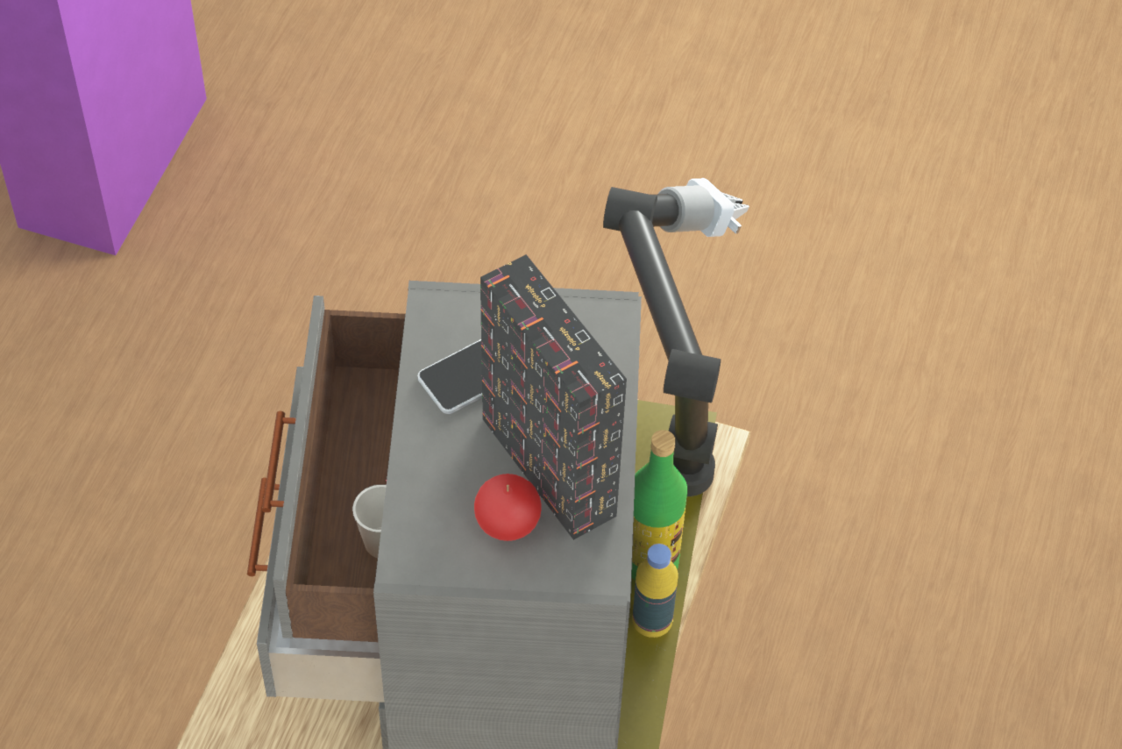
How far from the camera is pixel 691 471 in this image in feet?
10.28

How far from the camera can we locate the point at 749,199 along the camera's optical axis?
4.57m

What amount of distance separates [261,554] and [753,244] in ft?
3.88

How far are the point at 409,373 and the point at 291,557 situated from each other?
27.0 centimetres

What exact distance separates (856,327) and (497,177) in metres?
0.80

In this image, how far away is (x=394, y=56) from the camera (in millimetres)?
4785

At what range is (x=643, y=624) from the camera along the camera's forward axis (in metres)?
3.01

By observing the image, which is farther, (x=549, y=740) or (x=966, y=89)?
(x=966, y=89)

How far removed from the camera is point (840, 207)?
4566mm

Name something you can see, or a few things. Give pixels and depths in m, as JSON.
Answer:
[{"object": "box", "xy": [551, 395], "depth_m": 2.407}]

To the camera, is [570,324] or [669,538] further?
[669,538]

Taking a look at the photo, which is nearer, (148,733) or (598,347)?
(598,347)

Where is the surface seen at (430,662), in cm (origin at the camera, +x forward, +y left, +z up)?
(264.8, 15.3, -33.9)

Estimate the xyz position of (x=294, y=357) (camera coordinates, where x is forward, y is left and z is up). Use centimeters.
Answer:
(432.3, 51.2, 3.3)

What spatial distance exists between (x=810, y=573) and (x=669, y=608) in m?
1.13

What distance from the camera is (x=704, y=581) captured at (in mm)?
4052

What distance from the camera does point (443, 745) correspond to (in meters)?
2.83

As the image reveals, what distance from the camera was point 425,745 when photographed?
282.7cm
